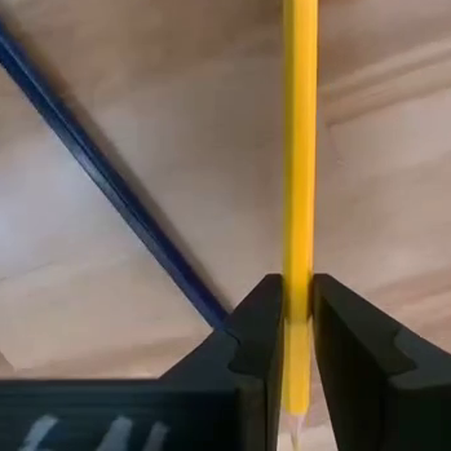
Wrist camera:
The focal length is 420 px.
With y measured downward from the top of the image, whose center has the lower y number, the yellow pencil seen at (299, 322) or the dark blue stick seen at (31, 89)?
the dark blue stick

Which of the two gets the larger horizontal pixel coordinate, the yellow pencil seen at (299, 322) or the dark blue stick seen at (31, 89)?
the yellow pencil

If columns are counted from the image's left edge, is the yellow pencil seen at (299, 322)'s column number minus the dark blue stick seen at (31, 89)'s negative or positive?
positive

